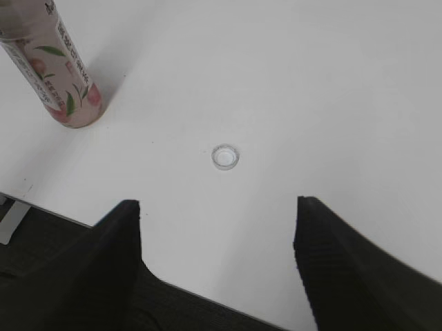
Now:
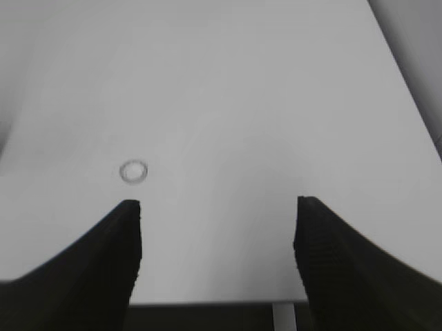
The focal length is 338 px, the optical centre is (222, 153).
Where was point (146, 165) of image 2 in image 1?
[238, 153]
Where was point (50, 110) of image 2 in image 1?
[163, 71]
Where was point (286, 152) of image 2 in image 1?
[392, 187]
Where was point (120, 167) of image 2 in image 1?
[213, 149]
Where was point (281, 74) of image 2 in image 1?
[410, 97]
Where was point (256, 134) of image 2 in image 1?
[363, 157]
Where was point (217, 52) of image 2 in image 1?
[344, 54]
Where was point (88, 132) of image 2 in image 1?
[192, 103]
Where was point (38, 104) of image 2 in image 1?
[154, 62]
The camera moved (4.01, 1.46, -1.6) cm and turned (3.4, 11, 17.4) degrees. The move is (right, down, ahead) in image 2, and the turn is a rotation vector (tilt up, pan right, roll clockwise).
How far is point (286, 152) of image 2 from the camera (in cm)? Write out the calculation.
In image 1: (392, 187)
Lens distortion: small
Without the rotation = (392, 187) rotated by (-3.4, -11, -17.4) degrees = (323, 164)
Shift in x = 323 - 286 = 37 px
Pixels from centre = 323 - 222 = 101 px
Depth = (focal length * move right - pixels from centre * move ahead) / shift = (338 * 4.01 - 101 * (-1.6)) / 37 = (1355.38 - (-161.6)) / 37 = 1516.98 / 37 = 41.0 cm
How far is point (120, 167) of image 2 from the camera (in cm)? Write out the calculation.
In image 1: (213, 149)
Lens distortion: small
Without the rotation = (213, 149) rotated by (-3.4, -11, -17.4) degrees = (150, 182)
Shift in x = 150 - 120 = 30 px
Pixels from centre = 150 - 222 = -72 px
Depth = (focal length * move right - pixels from centre * move ahead) / shift = (338 * 4.01 - (-72) * (-1.6)) / 30 = (1355.38 - 115.2) / 30 = 1240.18 / 30 = 41.3 cm
